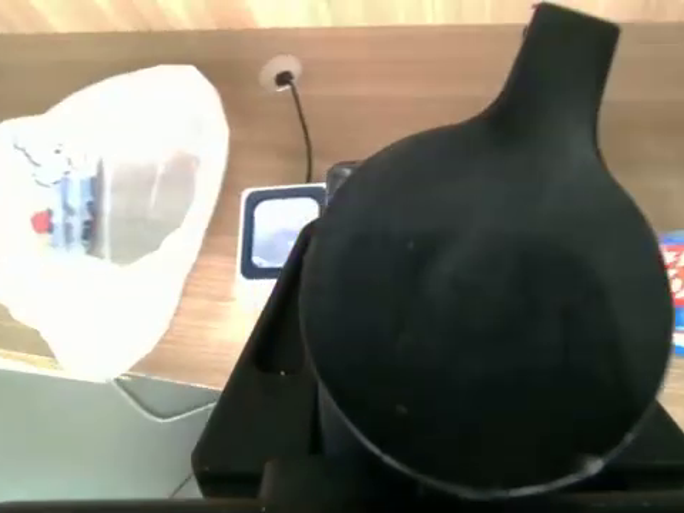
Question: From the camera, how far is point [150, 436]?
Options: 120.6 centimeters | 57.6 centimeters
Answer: 120.6 centimeters

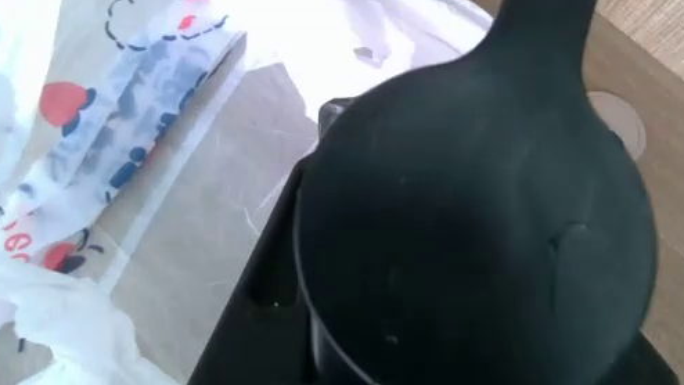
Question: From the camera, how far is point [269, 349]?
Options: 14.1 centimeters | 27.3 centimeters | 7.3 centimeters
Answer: 7.3 centimeters

